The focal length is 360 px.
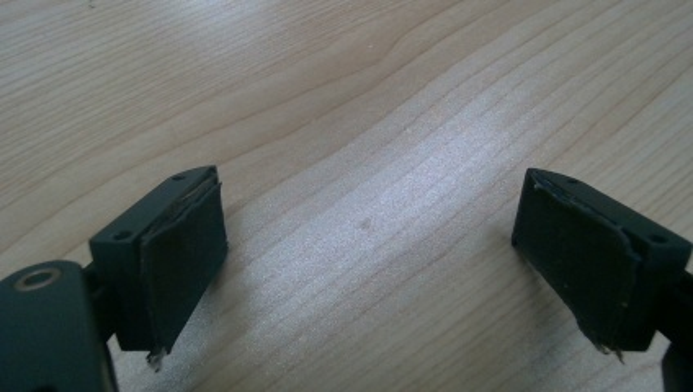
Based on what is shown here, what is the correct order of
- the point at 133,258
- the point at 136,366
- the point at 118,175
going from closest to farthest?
the point at 133,258 → the point at 136,366 → the point at 118,175

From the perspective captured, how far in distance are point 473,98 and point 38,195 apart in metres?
0.143

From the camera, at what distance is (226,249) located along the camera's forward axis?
0.329 ft

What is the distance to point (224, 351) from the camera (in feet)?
0.298

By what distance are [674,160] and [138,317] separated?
0.159 metres

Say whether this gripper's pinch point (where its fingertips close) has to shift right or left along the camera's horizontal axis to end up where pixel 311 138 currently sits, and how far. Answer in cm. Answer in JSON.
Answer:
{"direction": "left", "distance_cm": 2.1}

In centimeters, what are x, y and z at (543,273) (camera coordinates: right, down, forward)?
(4.7, 1.9, 8.5)

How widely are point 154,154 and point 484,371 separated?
0.378ft

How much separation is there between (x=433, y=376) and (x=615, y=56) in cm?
13.4

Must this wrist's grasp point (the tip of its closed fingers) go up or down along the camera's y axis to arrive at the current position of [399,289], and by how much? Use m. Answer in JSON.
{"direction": "down", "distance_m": 0.024}

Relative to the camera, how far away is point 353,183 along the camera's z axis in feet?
0.362

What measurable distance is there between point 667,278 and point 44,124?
16.9 cm

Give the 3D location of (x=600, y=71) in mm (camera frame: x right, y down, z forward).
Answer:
(94, -47, 130)

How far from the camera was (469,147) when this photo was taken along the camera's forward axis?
0.382 ft

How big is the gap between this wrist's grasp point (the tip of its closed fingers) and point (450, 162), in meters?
0.027

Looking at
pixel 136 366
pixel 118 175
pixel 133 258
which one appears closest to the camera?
pixel 133 258

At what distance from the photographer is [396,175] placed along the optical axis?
112 mm

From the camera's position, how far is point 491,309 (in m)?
0.097

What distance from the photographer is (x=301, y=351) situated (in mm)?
91

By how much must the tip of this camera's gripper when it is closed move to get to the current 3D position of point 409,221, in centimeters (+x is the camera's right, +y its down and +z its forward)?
(0.9, 0.6, -0.6)

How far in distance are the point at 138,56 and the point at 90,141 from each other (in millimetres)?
37

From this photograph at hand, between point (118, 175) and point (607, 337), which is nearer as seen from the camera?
point (607, 337)

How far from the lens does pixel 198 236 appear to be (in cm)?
7.8

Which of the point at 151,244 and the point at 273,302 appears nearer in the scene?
the point at 151,244

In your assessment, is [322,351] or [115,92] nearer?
[322,351]

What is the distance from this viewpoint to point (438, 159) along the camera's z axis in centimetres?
11.4

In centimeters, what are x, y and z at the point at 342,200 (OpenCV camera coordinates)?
(-0.1, 0.1, 10.8)
